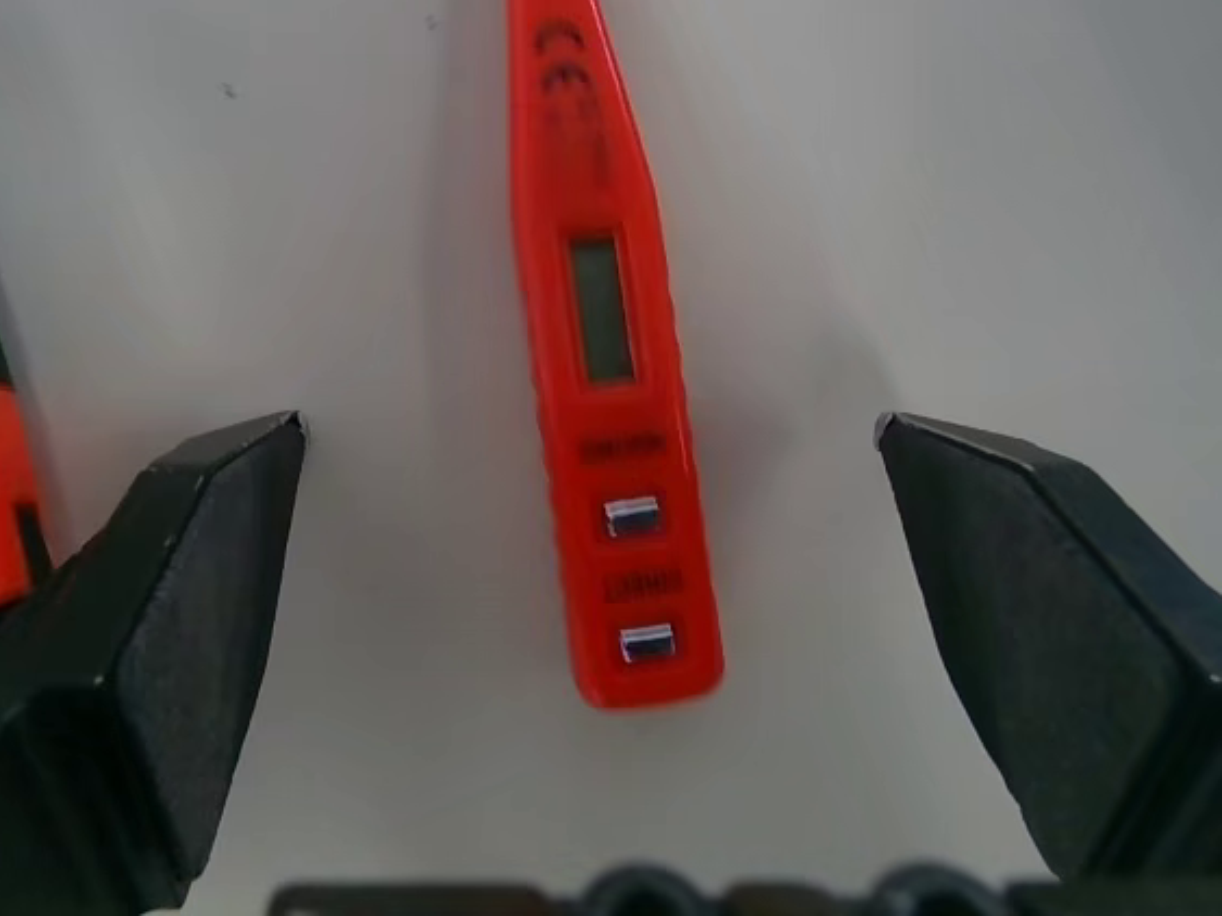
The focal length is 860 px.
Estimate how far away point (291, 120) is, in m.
0.104
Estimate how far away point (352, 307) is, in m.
0.105
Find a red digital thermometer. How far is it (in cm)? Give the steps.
Location: (593, 309)
Endpoints: (525, 297), (667, 277)
Span in pixels = sqrt((667 - 525)^2 + (297 - 277)^2) = 143 px
True span: about 1.6 cm
Distance = focal length * true span / span in pixels = 860 * 1.6 / 143 = 9.6 cm
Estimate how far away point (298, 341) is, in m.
0.104
